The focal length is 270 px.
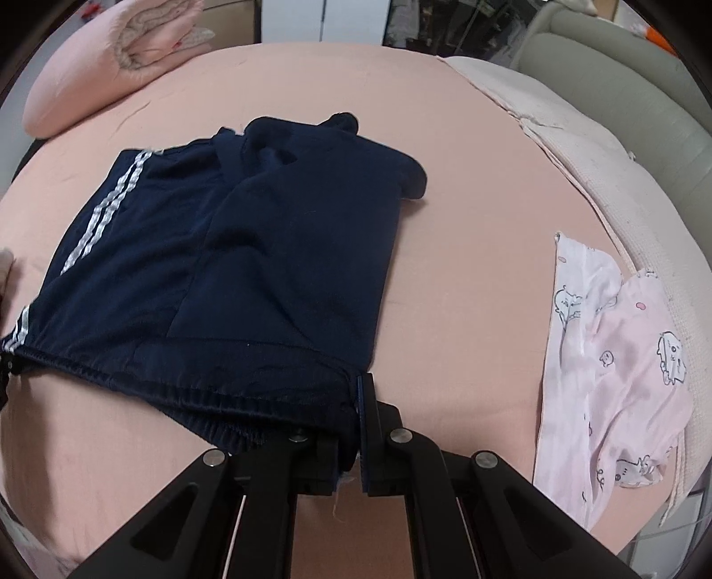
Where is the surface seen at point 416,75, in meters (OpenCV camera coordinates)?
(0.146, -0.569, 0.480)

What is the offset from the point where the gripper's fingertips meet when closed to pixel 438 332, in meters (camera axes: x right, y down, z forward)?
(0.044, -0.020, 0.018)

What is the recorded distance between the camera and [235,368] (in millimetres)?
107

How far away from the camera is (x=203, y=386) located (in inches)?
3.96

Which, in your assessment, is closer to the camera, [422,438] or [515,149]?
[422,438]

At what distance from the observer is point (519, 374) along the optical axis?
139mm

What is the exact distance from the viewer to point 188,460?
0.10 meters

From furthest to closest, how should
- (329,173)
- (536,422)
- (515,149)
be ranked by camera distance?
(515,149) > (329,173) > (536,422)

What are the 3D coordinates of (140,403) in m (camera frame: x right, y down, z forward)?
(-0.119, 0.055, 0.104)

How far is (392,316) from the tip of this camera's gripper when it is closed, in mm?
40

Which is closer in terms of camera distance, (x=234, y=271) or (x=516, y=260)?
(x=234, y=271)

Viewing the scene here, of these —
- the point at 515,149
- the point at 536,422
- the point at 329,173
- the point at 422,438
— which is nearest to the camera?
the point at 422,438

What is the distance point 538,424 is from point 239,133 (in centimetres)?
38.0

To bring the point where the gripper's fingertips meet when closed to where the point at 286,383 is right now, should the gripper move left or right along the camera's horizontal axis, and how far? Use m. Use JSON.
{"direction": "left", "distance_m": 0.031}

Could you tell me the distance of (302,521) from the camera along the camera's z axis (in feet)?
0.30

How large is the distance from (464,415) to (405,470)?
0.07 metres

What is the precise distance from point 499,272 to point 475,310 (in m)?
0.04

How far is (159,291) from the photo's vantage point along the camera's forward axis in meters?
0.12

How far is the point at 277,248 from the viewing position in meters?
0.14

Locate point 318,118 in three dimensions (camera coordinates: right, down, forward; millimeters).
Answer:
(-49, -226, 270)

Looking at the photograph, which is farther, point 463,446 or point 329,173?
point 329,173

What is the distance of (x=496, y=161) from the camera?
27.2 cm

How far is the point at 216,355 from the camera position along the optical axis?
0.11m

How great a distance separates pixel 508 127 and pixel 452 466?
1.799 feet

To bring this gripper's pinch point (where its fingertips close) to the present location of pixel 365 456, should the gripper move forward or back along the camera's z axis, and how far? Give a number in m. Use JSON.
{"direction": "back", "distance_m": 0.057}

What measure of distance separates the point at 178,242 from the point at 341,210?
103 millimetres

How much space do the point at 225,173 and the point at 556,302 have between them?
0.27 meters
